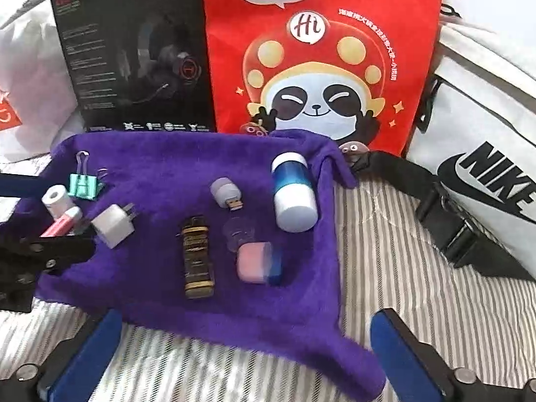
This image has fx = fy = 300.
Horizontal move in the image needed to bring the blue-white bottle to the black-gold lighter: left.
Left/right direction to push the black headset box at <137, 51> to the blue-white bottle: right.
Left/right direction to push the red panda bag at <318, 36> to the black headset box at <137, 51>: left.
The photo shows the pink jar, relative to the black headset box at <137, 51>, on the right.
